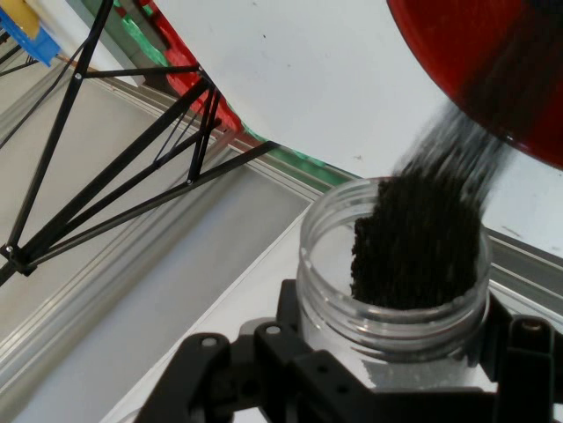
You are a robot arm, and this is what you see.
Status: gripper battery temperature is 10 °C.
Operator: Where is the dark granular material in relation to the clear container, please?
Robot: At the container's mouth
Operator: How far apart are the red bowl at pixel [449, 53] and the point at [45, 112] in real space, point to point, in centimetres? No need to be exact.
Robot: 237 centimetres
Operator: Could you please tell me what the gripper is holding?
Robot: A clear jar
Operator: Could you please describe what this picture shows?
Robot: A black gripper holds a clear jar while dark granular material pours into or out of it near a round red object, with a white surface and a black metal frame in view.
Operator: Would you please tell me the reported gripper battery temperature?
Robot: 10 °C
